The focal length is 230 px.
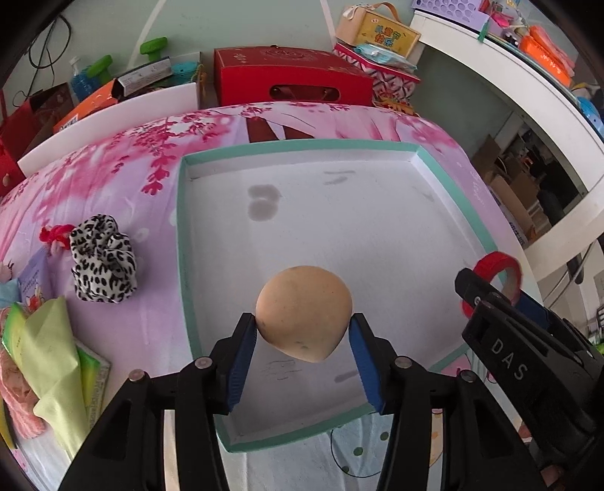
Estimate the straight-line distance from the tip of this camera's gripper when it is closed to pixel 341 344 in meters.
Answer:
0.042

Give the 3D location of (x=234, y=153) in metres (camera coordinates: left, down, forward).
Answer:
(0.062, -0.100, 0.196)

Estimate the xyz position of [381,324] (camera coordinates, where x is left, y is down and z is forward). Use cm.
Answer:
(-6.1, 4.8, 16.2)

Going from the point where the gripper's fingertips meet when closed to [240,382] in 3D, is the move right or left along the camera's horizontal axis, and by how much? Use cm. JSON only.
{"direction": "left", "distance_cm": 2.3}

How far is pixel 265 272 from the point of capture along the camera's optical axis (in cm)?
16.7

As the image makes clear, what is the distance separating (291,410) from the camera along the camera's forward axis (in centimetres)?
12.5

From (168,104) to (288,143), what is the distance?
9.16 inches

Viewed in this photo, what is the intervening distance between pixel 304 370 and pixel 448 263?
0.173 meters

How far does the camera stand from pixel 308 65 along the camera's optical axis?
13.26 inches

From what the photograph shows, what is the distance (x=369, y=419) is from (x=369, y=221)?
6.57 inches

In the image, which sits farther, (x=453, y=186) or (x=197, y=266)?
(x=453, y=186)

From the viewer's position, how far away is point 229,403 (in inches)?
2.54

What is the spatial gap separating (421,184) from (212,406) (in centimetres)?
29.9

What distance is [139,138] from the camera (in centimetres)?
22.1

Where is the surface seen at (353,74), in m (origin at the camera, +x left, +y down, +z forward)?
(-0.110, -0.387, 0.362)

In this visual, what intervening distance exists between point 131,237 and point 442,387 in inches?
9.05

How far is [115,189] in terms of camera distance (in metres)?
0.180

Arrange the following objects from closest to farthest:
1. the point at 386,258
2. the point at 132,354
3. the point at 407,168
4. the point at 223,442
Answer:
the point at 223,442
the point at 132,354
the point at 386,258
the point at 407,168

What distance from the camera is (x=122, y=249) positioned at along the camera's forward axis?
0.429 ft

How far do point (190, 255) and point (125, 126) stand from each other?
296mm

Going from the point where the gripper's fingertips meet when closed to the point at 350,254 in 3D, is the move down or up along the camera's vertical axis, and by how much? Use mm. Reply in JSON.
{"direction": "up", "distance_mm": 39}

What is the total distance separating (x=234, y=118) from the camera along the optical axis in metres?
0.260

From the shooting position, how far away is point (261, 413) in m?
0.122

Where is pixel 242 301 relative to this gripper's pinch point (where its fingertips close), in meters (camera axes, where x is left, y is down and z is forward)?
(0.040, -0.006, 0.024)

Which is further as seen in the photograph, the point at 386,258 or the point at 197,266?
the point at 386,258

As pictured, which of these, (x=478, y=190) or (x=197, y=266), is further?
(x=478, y=190)

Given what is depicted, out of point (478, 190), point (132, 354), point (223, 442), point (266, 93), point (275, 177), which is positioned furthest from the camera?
point (266, 93)
